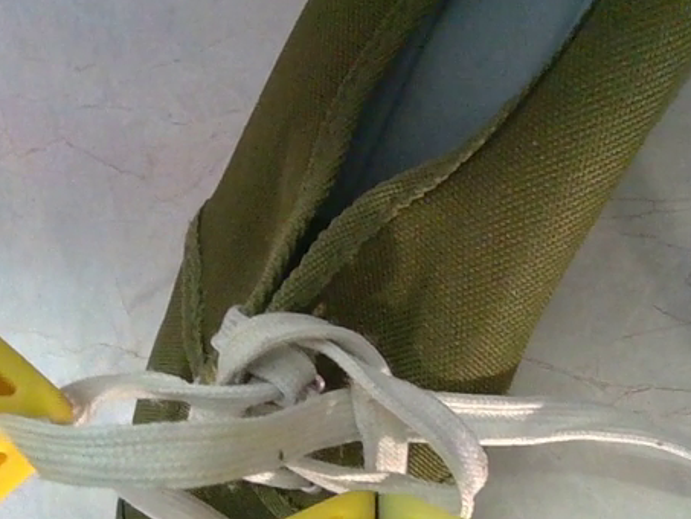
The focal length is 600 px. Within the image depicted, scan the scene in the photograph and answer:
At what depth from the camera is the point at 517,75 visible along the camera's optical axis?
131 mm

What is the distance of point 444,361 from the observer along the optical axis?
108 mm

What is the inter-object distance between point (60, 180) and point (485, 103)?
0.20 m

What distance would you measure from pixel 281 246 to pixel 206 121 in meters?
0.12

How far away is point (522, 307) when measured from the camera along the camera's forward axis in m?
0.11

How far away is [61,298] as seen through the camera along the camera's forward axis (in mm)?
260

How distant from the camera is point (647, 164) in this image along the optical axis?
0.14 m

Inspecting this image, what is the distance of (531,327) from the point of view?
111mm

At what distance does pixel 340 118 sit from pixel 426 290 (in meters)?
0.05

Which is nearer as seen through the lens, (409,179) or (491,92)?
(409,179)

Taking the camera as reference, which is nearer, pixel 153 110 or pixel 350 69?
pixel 350 69

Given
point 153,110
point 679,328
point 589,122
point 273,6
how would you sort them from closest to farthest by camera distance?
1. point 589,122
2. point 679,328
3. point 273,6
4. point 153,110

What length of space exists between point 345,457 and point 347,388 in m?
0.01

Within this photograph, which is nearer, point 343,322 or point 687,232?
point 343,322

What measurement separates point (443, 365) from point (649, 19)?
6.7cm

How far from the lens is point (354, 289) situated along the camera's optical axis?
0.11m

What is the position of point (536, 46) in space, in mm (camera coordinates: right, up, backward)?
(41, 46, -130)

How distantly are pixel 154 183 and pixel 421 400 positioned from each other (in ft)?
0.54

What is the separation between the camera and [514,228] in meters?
0.10

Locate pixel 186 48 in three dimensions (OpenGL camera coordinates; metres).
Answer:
(-0.057, 0.076, -0.223)

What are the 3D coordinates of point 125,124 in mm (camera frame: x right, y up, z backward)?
(-86, 52, -241)

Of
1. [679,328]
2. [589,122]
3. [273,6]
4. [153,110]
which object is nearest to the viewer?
[589,122]

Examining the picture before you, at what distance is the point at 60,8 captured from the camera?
26.8 cm
